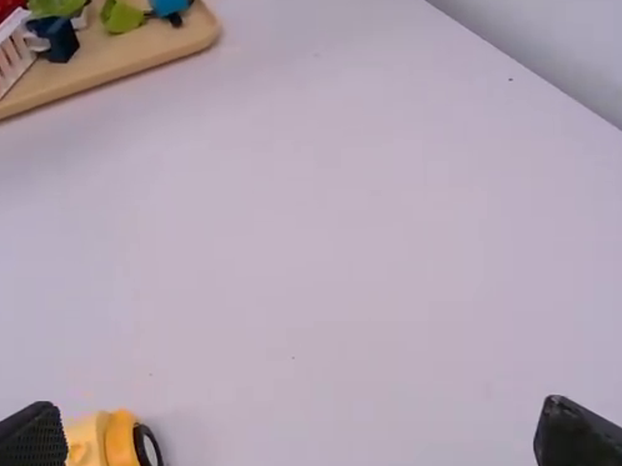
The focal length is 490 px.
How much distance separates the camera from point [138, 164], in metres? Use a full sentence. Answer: The range from the camera to point [138, 164] is 0.375m.
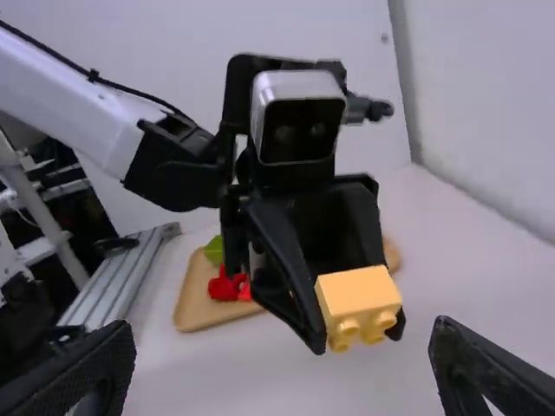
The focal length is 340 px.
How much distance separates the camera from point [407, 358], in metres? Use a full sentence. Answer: The range from the camera to point [407, 358] is 0.383m.
